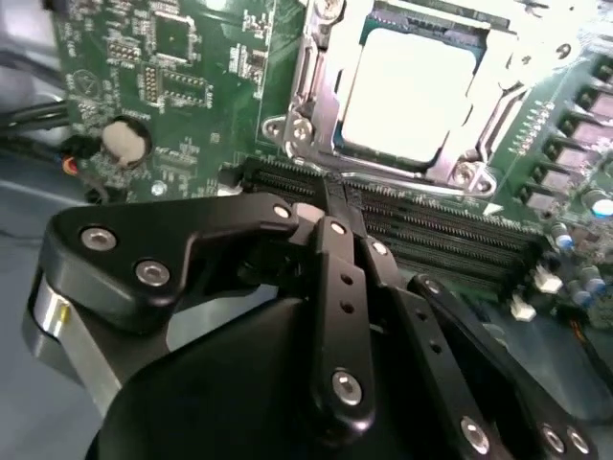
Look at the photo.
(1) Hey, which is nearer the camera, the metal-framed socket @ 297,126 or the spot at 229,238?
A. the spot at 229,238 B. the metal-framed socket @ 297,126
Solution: A
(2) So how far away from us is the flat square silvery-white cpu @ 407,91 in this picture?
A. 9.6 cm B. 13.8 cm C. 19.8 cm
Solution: B
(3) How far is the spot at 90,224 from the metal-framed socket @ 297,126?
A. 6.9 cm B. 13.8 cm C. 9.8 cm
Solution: C
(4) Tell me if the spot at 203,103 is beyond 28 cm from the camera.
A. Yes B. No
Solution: B
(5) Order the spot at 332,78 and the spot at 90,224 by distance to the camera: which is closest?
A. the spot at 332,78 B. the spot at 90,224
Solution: B
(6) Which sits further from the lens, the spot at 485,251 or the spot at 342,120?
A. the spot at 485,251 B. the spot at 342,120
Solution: A
